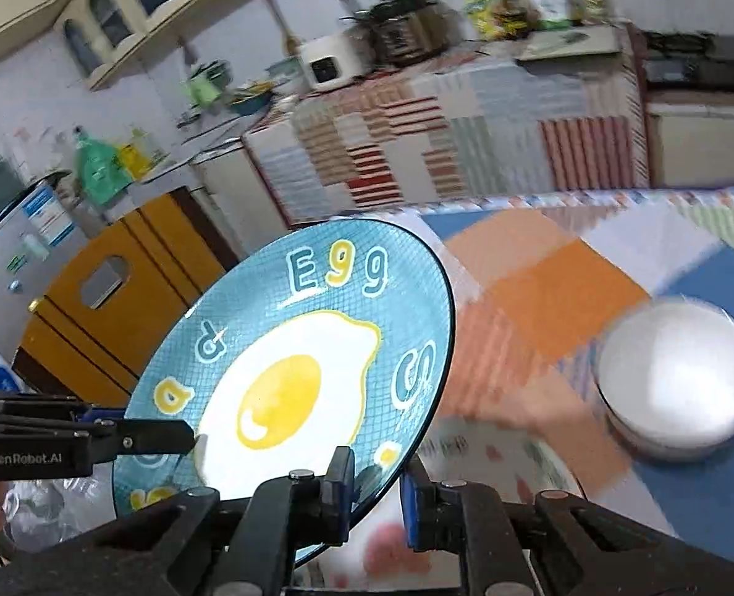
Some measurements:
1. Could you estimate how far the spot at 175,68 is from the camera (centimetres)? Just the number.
205.6
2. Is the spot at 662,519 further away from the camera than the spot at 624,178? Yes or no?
No
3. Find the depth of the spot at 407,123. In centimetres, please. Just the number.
134.6
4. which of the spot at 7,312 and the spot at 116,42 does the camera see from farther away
spot at 116,42
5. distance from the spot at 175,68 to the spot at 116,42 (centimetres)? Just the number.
38.4
